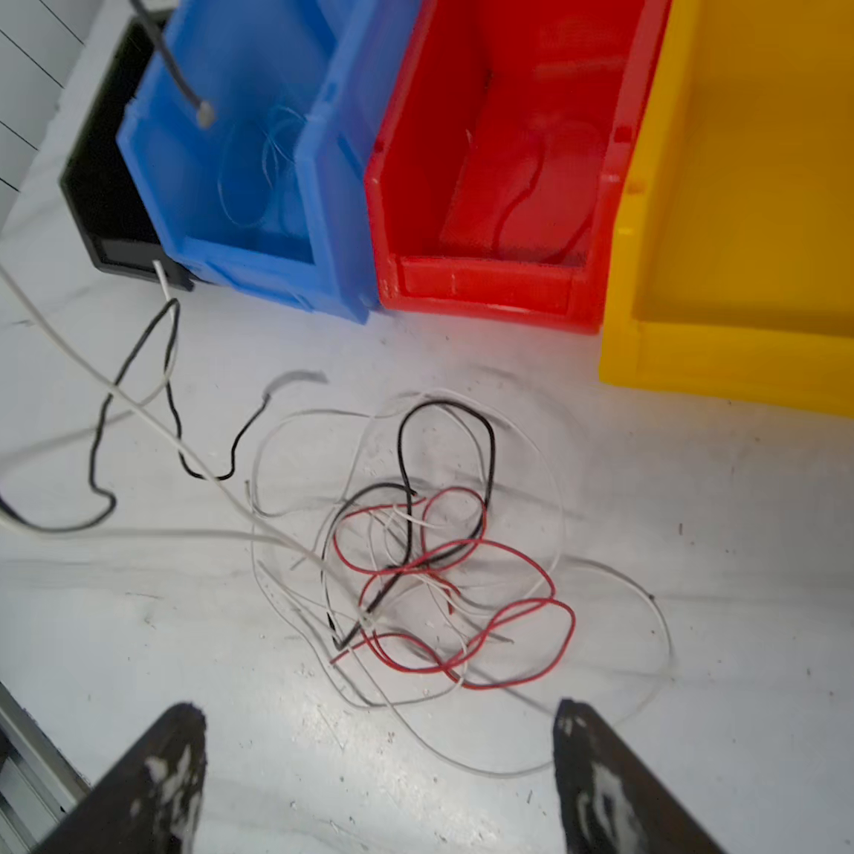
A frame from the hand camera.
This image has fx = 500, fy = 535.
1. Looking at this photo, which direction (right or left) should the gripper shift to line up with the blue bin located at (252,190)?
left
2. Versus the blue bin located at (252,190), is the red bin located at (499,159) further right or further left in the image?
right
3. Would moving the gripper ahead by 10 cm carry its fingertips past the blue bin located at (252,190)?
No.
